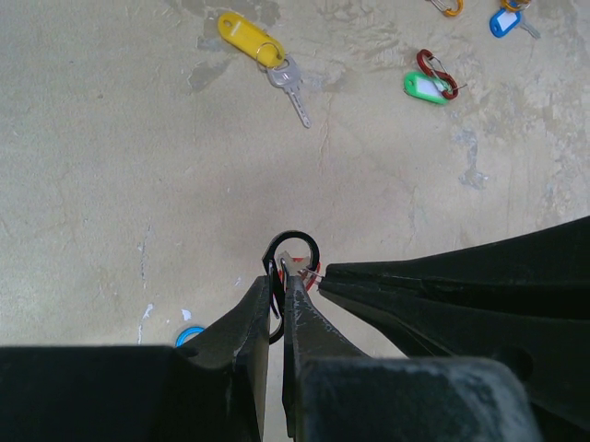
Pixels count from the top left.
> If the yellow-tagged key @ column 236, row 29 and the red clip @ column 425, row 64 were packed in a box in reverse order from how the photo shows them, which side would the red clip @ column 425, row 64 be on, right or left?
left
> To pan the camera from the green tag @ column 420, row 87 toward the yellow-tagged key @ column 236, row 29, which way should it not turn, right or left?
right
